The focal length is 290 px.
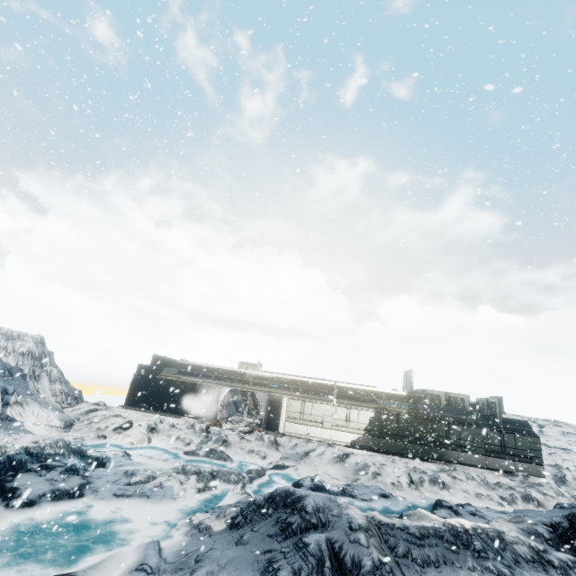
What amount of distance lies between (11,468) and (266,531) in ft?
29.7

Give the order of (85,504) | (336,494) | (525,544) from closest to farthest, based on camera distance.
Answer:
(525,544), (85,504), (336,494)

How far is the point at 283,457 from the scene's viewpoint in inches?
730

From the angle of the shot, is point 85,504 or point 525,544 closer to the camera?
point 525,544

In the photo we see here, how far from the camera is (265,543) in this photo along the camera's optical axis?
7391 millimetres

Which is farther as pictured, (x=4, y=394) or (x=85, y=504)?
(x=4, y=394)

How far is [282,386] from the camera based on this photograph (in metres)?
31.1

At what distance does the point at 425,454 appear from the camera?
20844 mm

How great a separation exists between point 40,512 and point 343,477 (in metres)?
13.7

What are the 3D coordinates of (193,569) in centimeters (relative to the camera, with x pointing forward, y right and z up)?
(665, -217, -649)

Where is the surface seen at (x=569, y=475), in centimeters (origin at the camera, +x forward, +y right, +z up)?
(2058, 2010, -1341)

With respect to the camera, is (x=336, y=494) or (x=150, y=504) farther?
(x=336, y=494)

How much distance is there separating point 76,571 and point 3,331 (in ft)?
74.9

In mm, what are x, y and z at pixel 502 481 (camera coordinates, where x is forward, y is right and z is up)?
(18625, 13881, -12543)

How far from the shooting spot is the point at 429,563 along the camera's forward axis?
675 cm

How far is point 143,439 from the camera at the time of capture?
1756cm

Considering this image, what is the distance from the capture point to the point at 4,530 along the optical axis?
7.59 meters

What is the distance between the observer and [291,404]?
919 inches

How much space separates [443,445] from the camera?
68.6 feet

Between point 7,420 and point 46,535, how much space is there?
42.4 feet

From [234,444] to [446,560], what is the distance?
14549 millimetres

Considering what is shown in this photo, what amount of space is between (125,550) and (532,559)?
34.8 ft

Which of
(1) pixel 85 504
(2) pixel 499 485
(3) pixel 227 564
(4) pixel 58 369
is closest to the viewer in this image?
(3) pixel 227 564
